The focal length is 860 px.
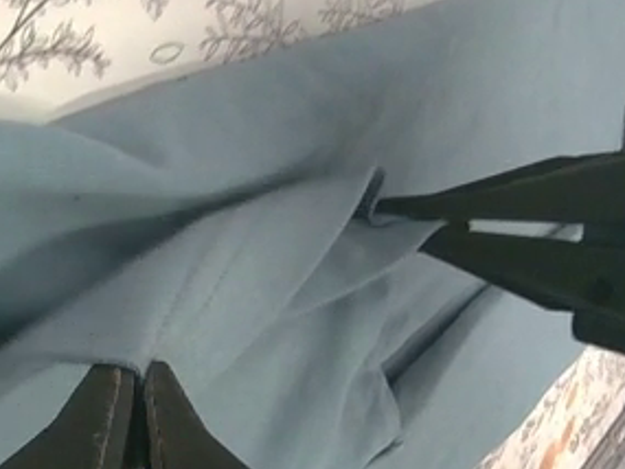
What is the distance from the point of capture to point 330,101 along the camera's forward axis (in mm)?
258

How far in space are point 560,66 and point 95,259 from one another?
11.54 inches

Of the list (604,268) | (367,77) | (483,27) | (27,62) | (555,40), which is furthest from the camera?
(555,40)

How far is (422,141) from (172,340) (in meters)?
0.15

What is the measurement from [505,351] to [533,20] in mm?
156

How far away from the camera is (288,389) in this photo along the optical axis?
0.28 m

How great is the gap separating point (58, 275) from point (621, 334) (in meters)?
0.17

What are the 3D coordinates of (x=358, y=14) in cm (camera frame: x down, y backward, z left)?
(-6.9, -28.1, -1.3)

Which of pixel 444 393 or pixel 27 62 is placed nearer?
pixel 27 62

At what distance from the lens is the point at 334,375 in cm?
28.9

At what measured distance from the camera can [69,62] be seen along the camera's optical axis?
7.18 inches

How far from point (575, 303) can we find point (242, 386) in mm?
94

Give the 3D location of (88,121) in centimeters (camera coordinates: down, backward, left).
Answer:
(-2.5, -18.7, 4.9)

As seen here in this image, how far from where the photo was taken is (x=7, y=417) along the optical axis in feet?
0.55

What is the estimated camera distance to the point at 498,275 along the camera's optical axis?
0.26 m

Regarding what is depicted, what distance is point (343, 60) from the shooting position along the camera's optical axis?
0.870ft

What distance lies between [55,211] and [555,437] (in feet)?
1.79

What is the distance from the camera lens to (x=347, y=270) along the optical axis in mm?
271

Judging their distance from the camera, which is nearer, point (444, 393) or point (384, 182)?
point (384, 182)

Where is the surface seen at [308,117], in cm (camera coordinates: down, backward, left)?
(-3.3, -24.9, 0.2)

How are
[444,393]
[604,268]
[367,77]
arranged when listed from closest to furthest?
[604,268]
[367,77]
[444,393]

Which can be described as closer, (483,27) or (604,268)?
(604,268)

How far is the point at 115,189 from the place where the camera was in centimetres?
18.9
